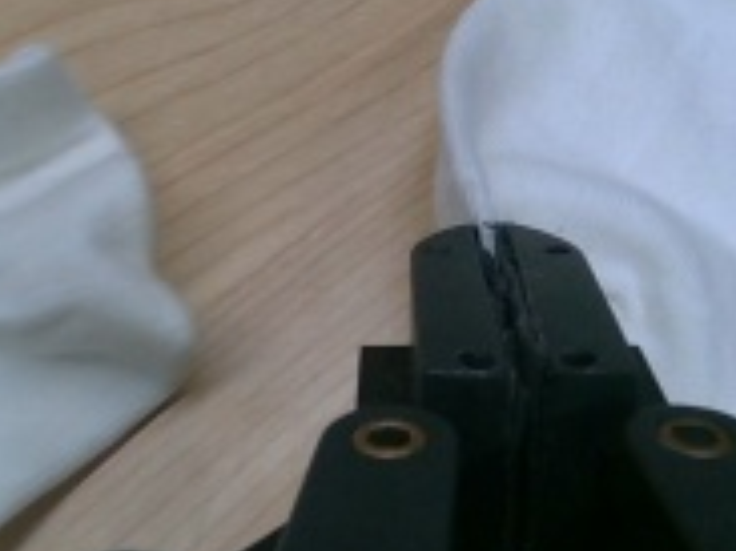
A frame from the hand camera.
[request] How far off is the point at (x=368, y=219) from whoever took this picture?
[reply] 13.9 cm
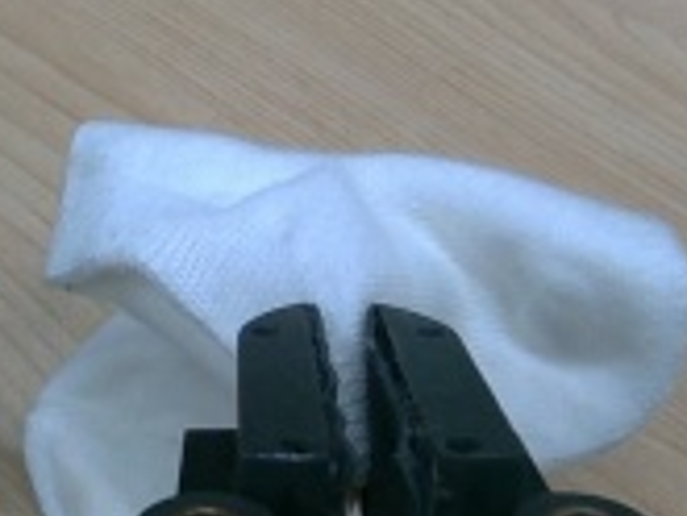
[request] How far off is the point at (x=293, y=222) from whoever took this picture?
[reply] 11.9 cm
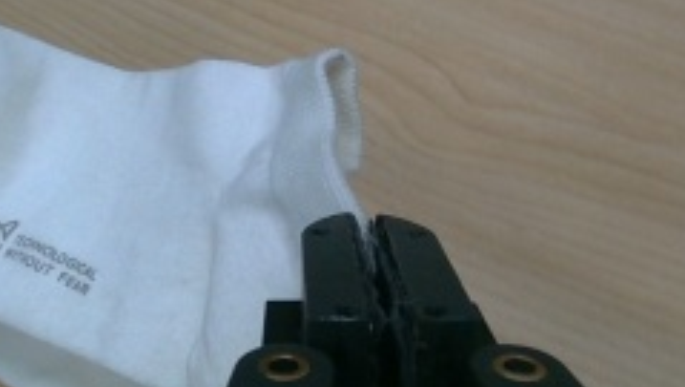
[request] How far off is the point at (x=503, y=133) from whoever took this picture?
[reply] 21.7 cm
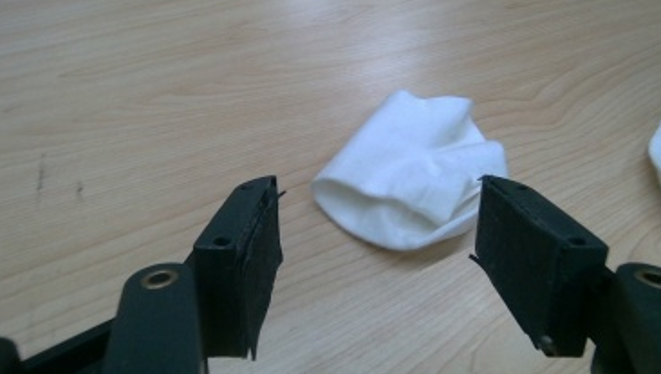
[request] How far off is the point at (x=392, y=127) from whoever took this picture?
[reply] 21.9 cm
